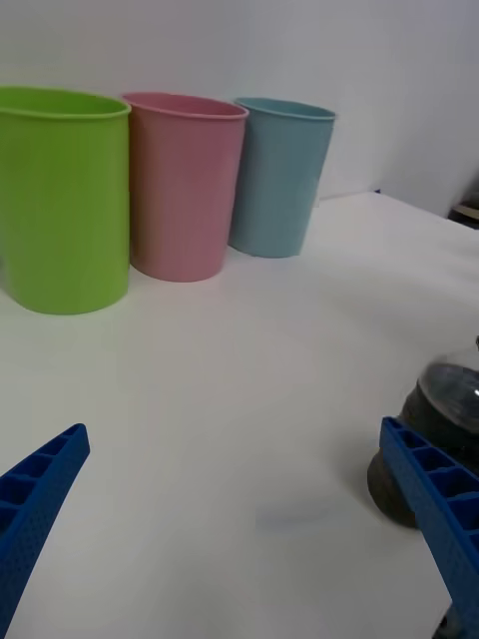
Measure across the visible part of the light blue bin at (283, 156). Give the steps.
Real size ≈ 26.5 cm
Edge pixels: (278, 256), (285, 101)
Size in pixels = √((285 - 278)² + (256 - 101)²) = 155 px
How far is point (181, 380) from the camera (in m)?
0.414
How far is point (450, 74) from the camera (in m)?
1.015
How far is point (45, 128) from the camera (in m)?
0.354
